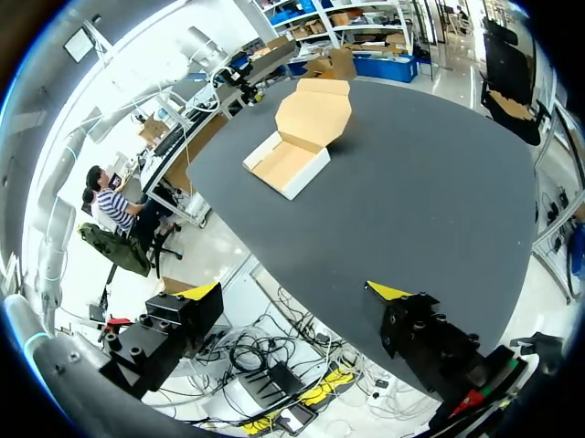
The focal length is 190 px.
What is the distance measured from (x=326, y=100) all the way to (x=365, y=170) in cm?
19.6

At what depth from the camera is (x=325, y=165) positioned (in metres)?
0.434

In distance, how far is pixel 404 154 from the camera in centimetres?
35.9

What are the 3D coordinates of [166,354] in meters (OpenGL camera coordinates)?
(-0.047, -0.050, -0.046)

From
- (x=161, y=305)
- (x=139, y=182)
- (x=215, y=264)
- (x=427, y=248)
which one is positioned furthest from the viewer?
(x=139, y=182)

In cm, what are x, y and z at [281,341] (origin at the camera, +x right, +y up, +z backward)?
(-6.9, -66.0, -88.9)

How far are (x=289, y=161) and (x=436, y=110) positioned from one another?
46.2 centimetres

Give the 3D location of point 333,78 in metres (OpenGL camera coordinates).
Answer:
(0.451, 1.660, -1.781)

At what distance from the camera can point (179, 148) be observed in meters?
1.237

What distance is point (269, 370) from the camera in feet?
2.686

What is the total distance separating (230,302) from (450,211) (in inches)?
49.46

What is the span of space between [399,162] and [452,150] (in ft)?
0.492

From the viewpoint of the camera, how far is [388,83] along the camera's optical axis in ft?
5.436

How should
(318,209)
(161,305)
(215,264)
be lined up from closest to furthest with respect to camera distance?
(161,305)
(318,209)
(215,264)

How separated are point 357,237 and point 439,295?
0.587ft

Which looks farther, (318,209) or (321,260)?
(318,209)

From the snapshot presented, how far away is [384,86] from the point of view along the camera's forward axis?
1.645 feet

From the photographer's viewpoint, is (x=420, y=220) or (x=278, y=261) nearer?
(x=420, y=220)

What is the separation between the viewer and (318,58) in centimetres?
176.1

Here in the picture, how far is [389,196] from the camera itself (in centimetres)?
33.4

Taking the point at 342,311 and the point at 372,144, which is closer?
the point at 342,311

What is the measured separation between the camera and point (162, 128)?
5.720 feet

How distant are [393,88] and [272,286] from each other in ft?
3.889
